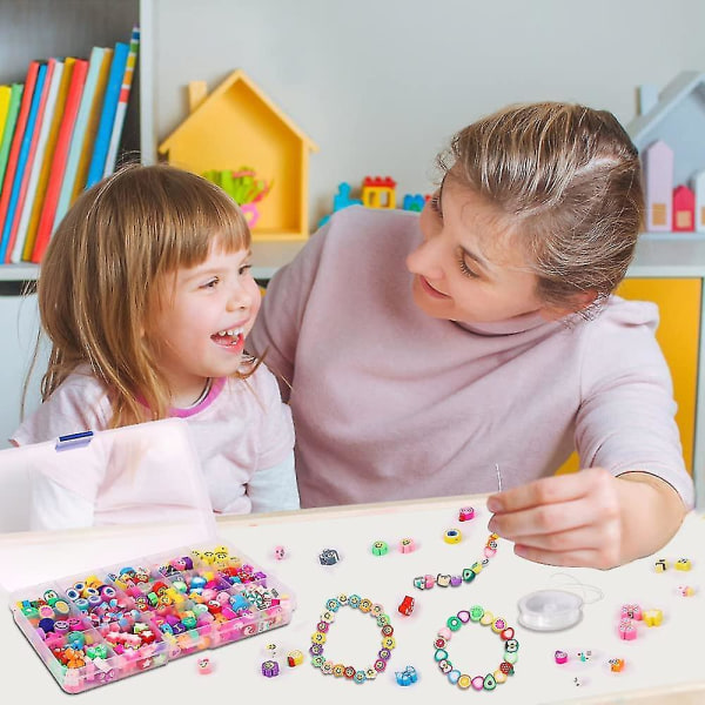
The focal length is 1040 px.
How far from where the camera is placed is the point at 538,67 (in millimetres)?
2521

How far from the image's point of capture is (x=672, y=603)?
0.79 meters

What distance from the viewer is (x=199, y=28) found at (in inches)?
90.0

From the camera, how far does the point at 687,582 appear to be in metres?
0.82

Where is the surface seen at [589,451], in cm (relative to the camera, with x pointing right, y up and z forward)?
(25, -11, 112)

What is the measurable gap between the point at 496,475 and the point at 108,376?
505mm

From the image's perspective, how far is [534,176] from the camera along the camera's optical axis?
1056mm

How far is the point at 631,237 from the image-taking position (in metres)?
1.13

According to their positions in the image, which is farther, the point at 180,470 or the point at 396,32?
the point at 396,32

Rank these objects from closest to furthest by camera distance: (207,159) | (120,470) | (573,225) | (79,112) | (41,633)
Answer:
(41,633) < (120,470) < (573,225) < (79,112) < (207,159)

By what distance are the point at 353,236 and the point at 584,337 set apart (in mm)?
336

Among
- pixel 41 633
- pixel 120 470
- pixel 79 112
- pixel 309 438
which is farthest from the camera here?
pixel 79 112

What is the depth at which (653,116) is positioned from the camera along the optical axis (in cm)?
239

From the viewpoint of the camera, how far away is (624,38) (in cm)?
257

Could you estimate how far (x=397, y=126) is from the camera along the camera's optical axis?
2445 millimetres

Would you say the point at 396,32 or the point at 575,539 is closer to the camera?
the point at 575,539

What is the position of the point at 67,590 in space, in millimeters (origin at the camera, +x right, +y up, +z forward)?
(-214, -178, 783)

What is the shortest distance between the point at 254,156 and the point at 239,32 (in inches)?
10.8

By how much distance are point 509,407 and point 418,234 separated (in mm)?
251

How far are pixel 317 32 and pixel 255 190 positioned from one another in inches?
15.7

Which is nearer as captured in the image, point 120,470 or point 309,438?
point 120,470

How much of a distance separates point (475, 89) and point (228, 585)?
6.30ft

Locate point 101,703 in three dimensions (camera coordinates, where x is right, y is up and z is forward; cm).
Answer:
(-16, -22, 65)
